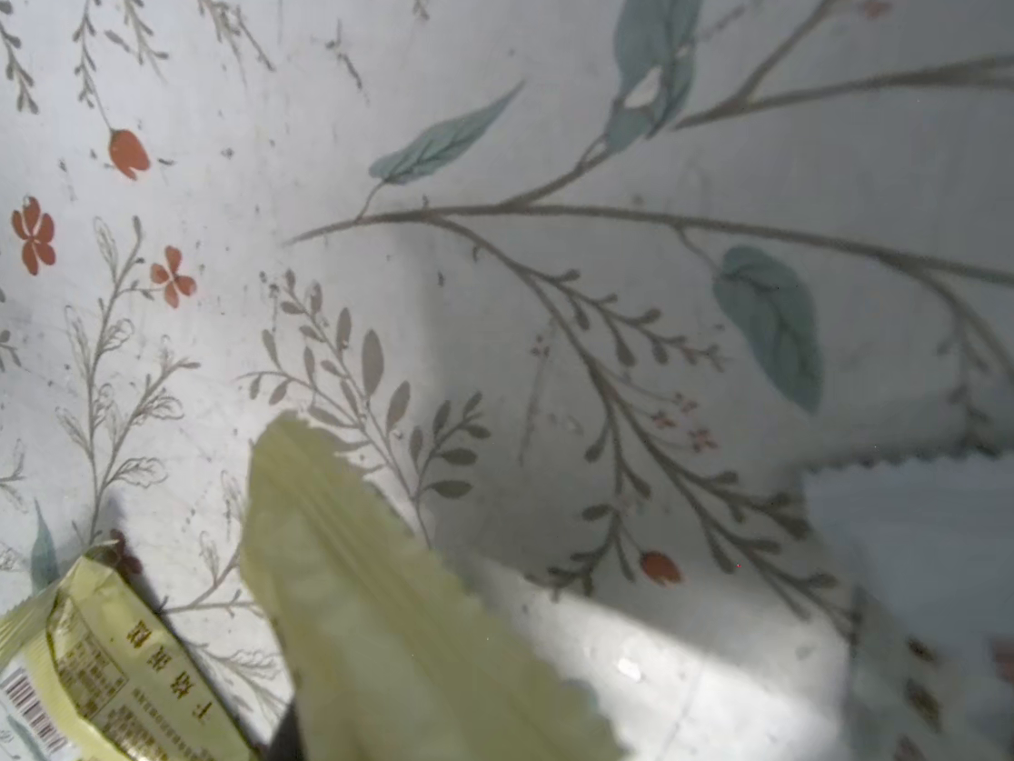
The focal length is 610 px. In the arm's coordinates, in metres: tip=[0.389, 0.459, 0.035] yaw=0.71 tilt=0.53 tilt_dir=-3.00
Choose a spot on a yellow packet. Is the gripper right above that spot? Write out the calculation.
Yellow packet: pixel (107, 688)
Going straight down, the gripper lands at: (470, 595)
Offset right in the picture ~ -0.082 m
Offset up in the picture ~ -0.037 m
Picture right, in the arm's axes = (cos(yaw), sin(yaw)) = (cos(0.71), sin(0.71)) = (0.758, 0.652)
Picture up, in the arm's axes = (-sin(yaw), cos(yaw)) = (-0.652, 0.758)
Move = offset right * picture right + offset up * picture up = -0.082 * (0.758, 0.652) + (-0.037) * (-0.652, 0.758) = (-0.038, -0.082) m
Target = tip + move = (0.389, 0.459) + (-0.038, -0.082) = (0.351, 0.377) m
Length of the move = sqrt((-0.038)**2 + (-0.082)**2) = 0.090 m
Lined up (within 0.02 m)? 0.090 >= 0.02, so no
